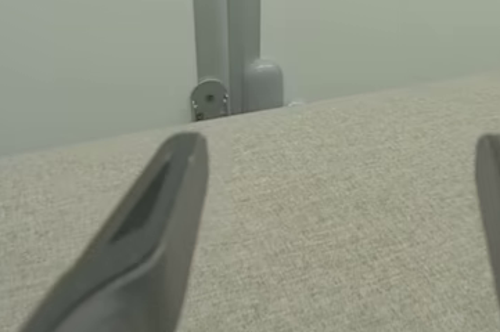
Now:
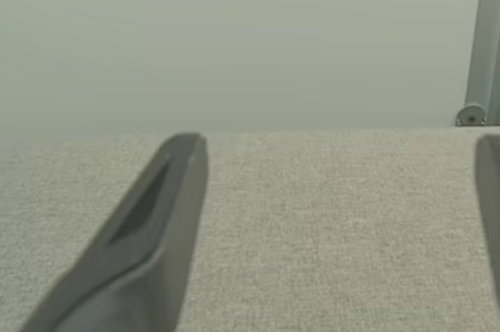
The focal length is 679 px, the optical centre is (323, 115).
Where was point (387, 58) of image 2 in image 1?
[83, 35]
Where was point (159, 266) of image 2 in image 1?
on the gripper
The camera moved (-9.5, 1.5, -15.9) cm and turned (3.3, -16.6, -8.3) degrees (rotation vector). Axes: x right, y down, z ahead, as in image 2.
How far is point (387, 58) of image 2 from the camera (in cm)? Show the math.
Same point in image 1: (83, 35)
Lens distortion: small
Corrected for the turn = (83, 35) rotated by (-3.3, 16.6, 8.3) degrees = (299, 60)
Parallax in x = 299 - 387 = -88 px
Pixels from centre = 299 - 323 = -24 px
Depth = (focal length * move right - pixels from centre * move ahead) / parallax = (679 * (-9.5) - (-24) * (-15.9)) / (-88) = (-6450.5 - 381.6) / (-88) = -6832.1 / (-88) = 77.6 cm
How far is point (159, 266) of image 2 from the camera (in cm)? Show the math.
Same point in image 1: it moves with the camera, so can't triangulate
Depth: about 8.1 cm
